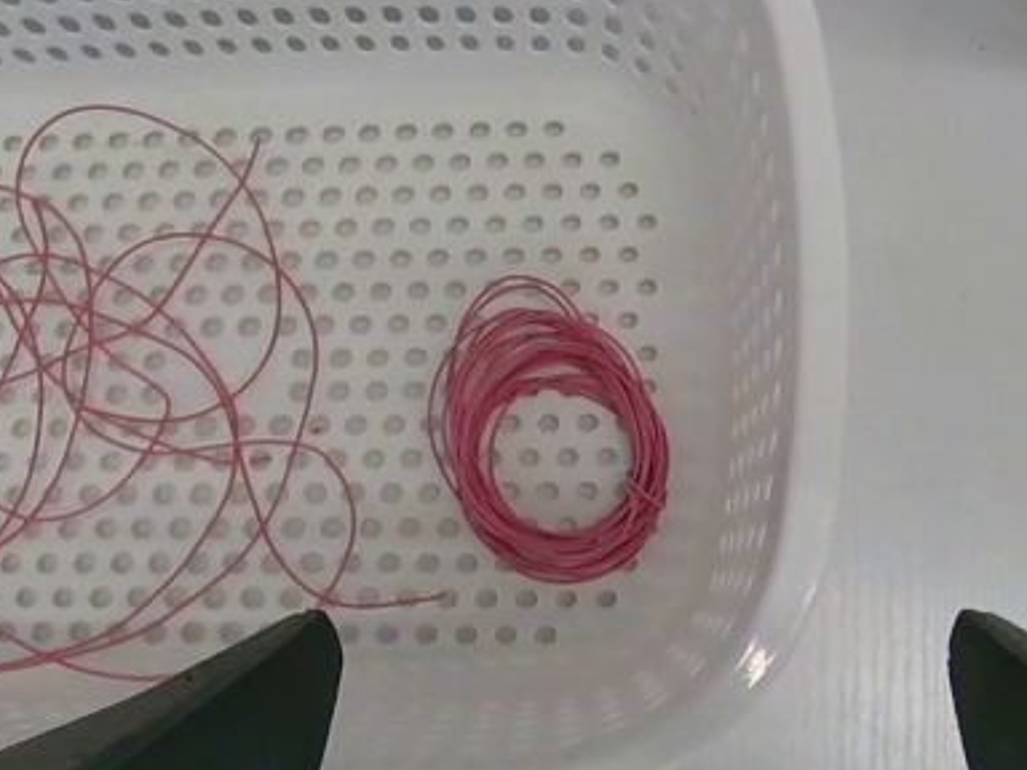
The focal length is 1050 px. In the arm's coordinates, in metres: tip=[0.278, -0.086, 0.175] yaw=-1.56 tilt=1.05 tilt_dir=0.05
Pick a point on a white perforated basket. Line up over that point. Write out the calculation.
White perforated basket: at (806, 367)
Where the gripper would land: (676, 660)
Offset right in the image ~ 0.031 m
Offset up in the image ~ 0.064 m
Image right, in the arm's axes = (cos(yaw), sin(yaw)) = (cos(-1.56), sin(-1.56)) = (0.011, -1.000)
Image up, in the arm's axes = (-sin(yaw), cos(yaw)) = (1.000, 0.011)
Move = offset right * image right + offset up * image up = 0.031 * (0.011, -1.000) + 0.064 * (1.000, 0.011) = (0.064, -0.030) m
Goal = tip + move = (0.278, -0.086) + (0.064, -0.030) = (0.342, -0.116) m
Length of the move = sqrt(0.064**2 + (-0.030)**2) = 0.071 m
Lined up to begin with (within 0.02 m)? 0.071 >= 0.02, so no
